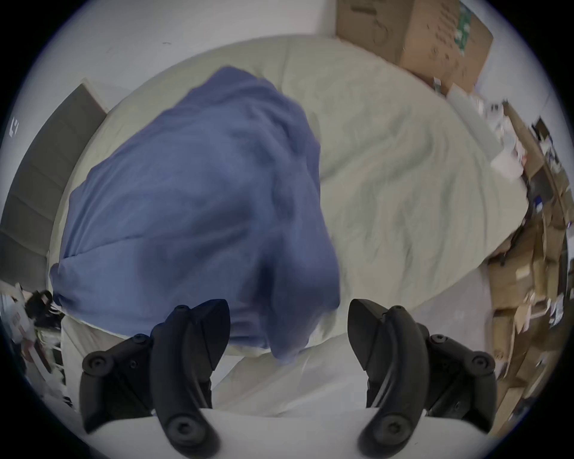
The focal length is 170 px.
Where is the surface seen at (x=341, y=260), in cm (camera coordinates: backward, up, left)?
(-13.9, -2.6, -4.7)

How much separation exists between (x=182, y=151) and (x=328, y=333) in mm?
324

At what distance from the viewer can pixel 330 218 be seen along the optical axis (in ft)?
0.494

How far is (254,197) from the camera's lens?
20.1 cm

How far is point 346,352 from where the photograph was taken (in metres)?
0.117

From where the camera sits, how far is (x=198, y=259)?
17.9 centimetres

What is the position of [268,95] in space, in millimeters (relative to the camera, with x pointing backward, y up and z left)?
(-259, 256, 35)

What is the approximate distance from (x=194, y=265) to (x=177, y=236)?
0.154 ft

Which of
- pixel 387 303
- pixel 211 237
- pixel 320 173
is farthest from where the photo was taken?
pixel 211 237

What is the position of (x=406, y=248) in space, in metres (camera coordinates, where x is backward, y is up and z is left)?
(-0.139, -0.018, -0.117)

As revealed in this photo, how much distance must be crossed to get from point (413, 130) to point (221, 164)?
0.993 feet

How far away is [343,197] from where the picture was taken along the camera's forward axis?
0.513ft

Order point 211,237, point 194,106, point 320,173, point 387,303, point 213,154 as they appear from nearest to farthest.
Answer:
point 387,303 → point 320,173 → point 211,237 → point 213,154 → point 194,106

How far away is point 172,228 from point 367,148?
26.7 cm

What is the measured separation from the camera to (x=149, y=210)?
0.202m

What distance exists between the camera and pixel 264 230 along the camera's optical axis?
0.190m

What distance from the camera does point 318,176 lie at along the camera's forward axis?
0.165 m

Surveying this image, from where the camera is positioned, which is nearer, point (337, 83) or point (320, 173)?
point (320, 173)

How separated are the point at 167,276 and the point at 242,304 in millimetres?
106

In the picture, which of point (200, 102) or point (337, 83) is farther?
point (200, 102)

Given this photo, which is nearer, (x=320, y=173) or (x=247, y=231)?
(x=320, y=173)

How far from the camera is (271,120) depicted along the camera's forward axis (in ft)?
0.770

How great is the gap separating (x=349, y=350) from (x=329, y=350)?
0.019 m
